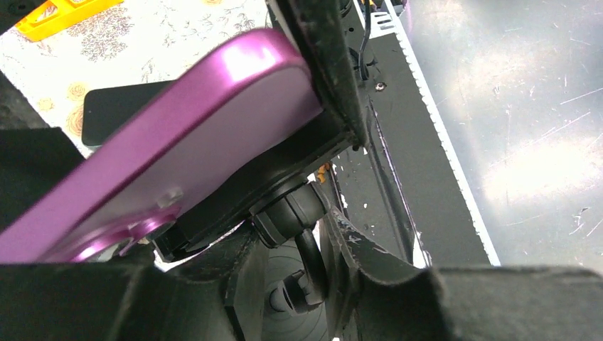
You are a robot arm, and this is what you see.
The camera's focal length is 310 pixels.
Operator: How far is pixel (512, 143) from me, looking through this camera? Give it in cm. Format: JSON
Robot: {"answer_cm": 32.3}
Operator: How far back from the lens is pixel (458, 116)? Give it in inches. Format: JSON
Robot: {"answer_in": 13.1}
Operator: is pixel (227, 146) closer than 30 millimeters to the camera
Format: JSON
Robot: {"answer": false}
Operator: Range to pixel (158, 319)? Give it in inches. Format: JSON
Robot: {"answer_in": 1.3}
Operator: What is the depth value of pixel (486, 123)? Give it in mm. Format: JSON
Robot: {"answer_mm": 330}
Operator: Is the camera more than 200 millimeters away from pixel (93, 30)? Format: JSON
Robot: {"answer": true}
